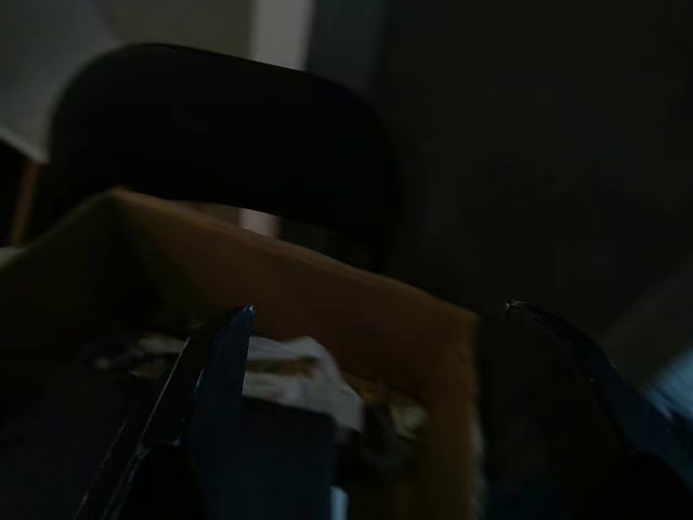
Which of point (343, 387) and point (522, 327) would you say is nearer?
point (522, 327)

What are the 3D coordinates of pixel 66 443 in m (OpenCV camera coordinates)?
(-0.198, 0.133, 0.305)

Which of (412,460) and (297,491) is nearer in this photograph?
(297,491)

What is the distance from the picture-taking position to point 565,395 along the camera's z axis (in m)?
0.079

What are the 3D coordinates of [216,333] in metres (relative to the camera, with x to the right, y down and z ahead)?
(-0.026, 0.015, 0.085)

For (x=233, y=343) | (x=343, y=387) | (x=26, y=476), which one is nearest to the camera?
(x=233, y=343)

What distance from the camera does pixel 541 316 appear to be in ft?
0.313

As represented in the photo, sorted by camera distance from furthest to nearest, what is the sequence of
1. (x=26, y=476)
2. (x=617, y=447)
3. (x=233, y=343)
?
(x=26, y=476) → (x=233, y=343) → (x=617, y=447)

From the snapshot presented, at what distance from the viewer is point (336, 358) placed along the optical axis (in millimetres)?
619

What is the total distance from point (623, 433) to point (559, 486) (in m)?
0.019

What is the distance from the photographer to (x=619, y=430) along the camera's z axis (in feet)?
0.215

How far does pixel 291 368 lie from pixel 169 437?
1.465 feet

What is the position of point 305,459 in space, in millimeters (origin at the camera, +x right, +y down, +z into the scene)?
(-31, 158, 333)

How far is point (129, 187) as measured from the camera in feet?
1.808

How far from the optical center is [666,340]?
447 millimetres

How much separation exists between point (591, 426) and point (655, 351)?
48.6 cm

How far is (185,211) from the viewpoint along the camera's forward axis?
1.759ft

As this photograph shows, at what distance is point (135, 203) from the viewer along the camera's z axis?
53.5 cm

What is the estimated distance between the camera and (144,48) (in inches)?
20.43

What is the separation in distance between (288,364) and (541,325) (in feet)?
1.429

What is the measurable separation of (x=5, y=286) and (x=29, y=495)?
8.74 inches

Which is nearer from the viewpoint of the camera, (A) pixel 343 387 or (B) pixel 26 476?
(B) pixel 26 476

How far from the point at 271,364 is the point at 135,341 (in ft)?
0.692
